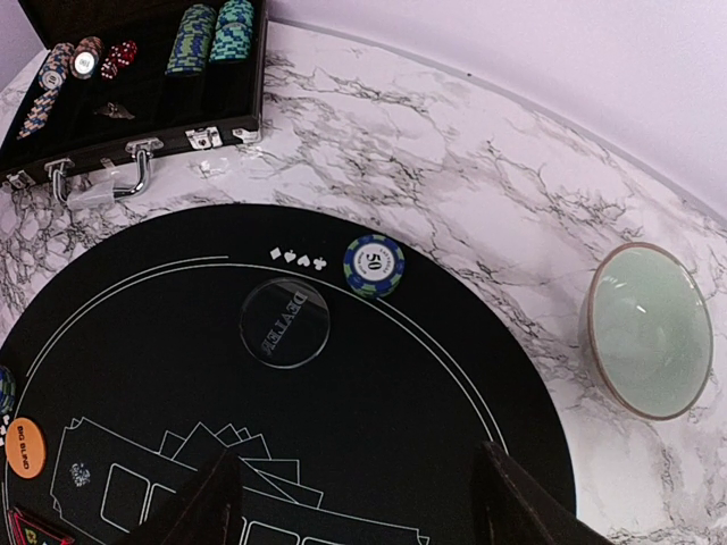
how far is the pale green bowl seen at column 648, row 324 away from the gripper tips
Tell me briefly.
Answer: Estimated at 25.9 centimeters.
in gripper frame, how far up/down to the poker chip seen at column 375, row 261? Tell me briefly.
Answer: You'd move 2.0 centimeters down.
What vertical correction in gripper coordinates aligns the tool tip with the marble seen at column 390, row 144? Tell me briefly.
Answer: Move the gripper 4.3 centimeters up.
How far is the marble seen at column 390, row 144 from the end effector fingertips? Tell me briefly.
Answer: Something like 27.7 centimeters.
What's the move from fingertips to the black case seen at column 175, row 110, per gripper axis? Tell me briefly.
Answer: Roughly 15.7 centimeters left, 8.1 centimeters up and 27.4 centimeters forward.
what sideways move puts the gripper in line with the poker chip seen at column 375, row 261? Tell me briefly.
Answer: Maybe 1.4 centimeters right.
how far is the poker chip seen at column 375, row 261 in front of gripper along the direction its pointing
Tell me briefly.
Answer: It's 17.2 centimeters.
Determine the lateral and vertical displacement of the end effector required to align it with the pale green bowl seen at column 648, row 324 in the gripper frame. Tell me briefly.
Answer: It's 21.9 centimeters right and 5.1 centimeters down.
